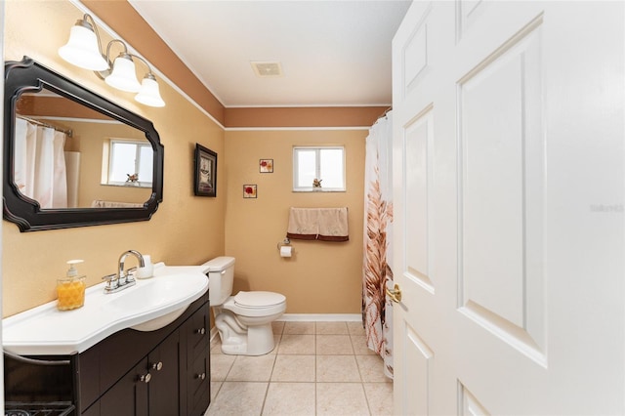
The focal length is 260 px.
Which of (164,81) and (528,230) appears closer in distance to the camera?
(528,230)

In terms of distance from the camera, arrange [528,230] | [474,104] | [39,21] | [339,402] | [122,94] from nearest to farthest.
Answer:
[528,230] → [474,104] → [39,21] → [122,94] → [339,402]

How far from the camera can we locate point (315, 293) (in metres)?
2.88

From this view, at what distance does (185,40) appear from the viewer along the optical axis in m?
1.81

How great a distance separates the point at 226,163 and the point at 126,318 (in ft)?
7.11

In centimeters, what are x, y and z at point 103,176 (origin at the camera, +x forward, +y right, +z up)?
(128, -103, 16)

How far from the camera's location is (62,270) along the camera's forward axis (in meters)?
1.09

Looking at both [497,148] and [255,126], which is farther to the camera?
[255,126]

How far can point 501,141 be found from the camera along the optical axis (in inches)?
21.6

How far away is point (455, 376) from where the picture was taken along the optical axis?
0.69 meters

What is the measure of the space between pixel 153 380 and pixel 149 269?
0.60m

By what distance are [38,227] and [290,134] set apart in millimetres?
2228

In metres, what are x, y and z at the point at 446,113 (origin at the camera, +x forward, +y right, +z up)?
(0.73, 0.38, 0.26)

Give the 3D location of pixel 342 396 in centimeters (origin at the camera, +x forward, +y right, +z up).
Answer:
(175, 20, -126)

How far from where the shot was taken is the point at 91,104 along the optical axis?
1210 millimetres

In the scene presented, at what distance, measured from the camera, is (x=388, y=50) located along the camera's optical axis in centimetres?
191

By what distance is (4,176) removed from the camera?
2.97 ft

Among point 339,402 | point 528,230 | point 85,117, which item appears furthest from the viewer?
point 339,402

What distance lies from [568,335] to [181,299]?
1.18 meters

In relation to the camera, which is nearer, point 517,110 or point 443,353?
point 517,110

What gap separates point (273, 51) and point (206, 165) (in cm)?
112

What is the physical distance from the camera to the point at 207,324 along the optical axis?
5.24ft

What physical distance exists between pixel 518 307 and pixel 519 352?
3.3 inches
